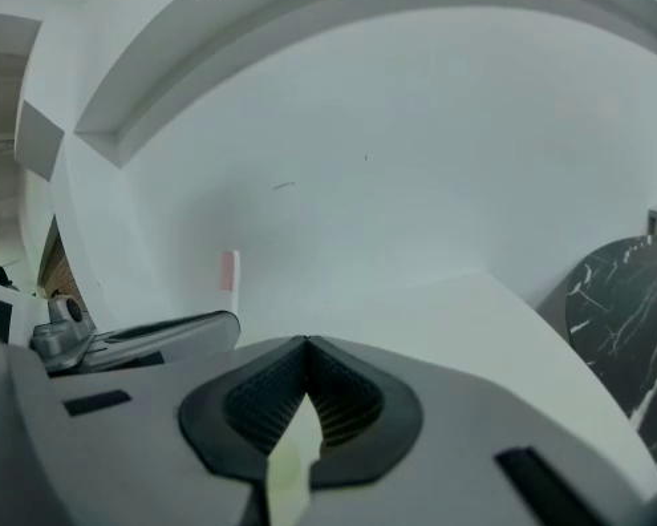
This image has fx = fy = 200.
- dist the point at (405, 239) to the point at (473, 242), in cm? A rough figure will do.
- around 14 centimetres
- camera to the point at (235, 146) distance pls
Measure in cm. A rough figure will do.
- around 37 centimetres
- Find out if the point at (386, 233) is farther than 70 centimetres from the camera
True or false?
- false
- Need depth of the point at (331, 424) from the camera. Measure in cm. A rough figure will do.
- around 9 centimetres
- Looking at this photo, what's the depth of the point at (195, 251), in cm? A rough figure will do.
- around 49 centimetres
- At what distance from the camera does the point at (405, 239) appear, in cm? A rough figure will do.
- around 39 centimetres
